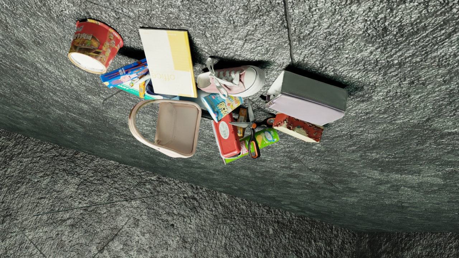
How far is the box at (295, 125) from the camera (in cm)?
116.7
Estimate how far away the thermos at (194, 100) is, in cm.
116.8
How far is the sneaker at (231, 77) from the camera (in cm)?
95.5
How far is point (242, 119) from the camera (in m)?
1.266
